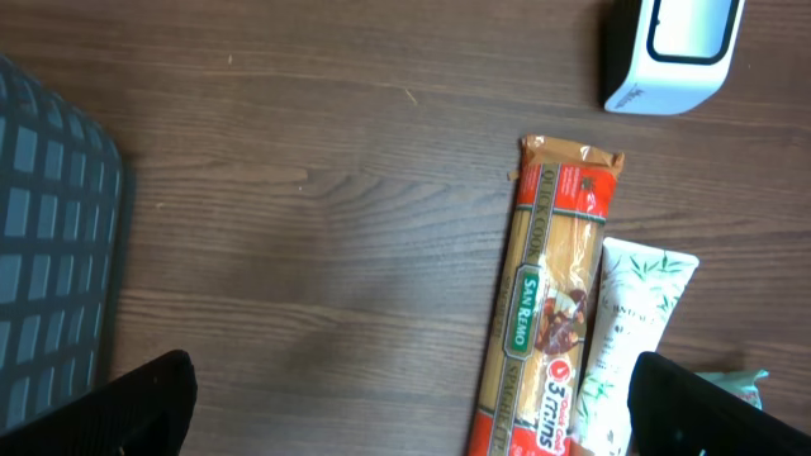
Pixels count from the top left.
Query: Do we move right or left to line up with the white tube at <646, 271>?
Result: right
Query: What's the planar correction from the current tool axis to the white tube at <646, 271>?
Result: right by 8.3 inches, down by 4.7 inches
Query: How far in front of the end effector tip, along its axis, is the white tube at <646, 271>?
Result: 9.3 inches
